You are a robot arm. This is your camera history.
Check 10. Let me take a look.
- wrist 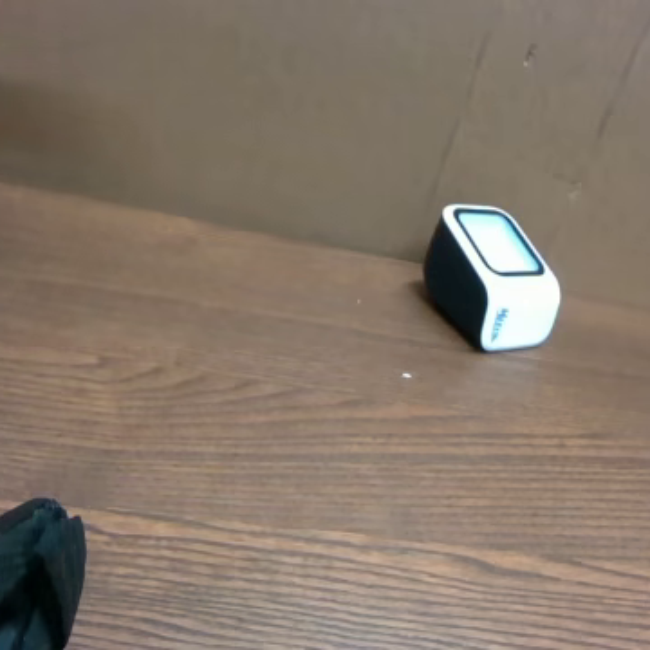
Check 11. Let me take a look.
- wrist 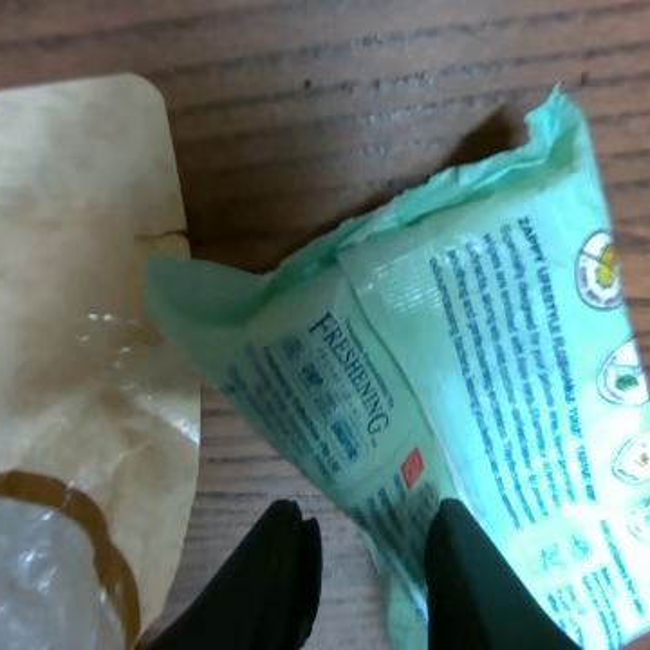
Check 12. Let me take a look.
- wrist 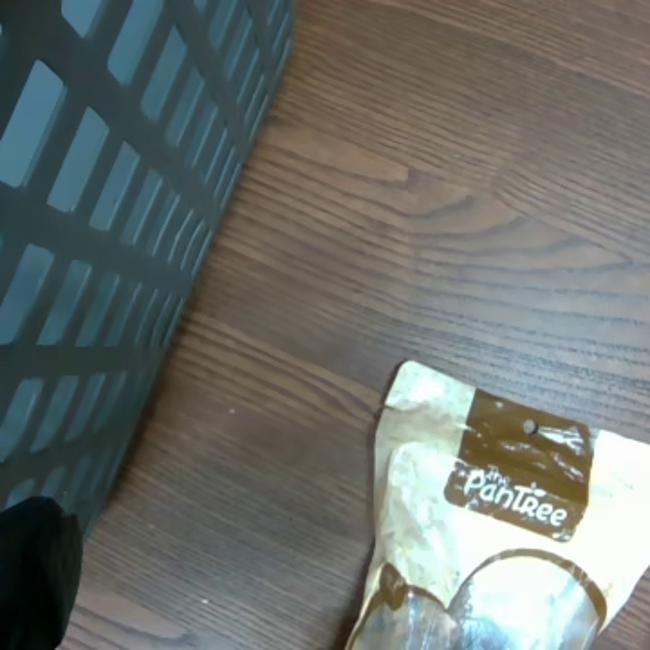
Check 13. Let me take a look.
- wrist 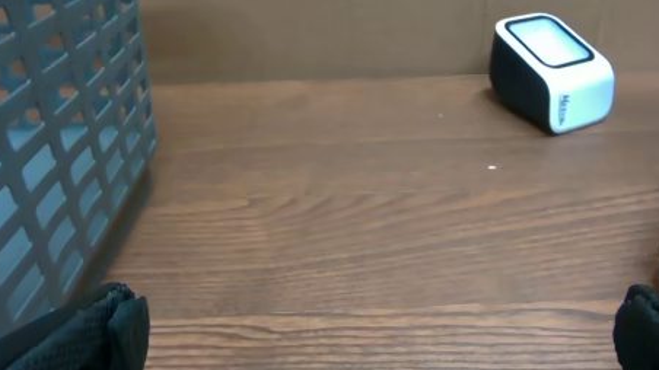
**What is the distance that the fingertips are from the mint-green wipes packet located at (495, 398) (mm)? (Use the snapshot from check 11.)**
Looks like 37 mm.

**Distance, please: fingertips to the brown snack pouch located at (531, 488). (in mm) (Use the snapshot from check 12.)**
The brown snack pouch located at (531, 488) is 230 mm away.

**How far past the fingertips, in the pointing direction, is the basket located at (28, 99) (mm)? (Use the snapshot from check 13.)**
About 133 mm.

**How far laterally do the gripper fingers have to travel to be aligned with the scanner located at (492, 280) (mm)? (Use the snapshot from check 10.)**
Approximately 116 mm to the right.

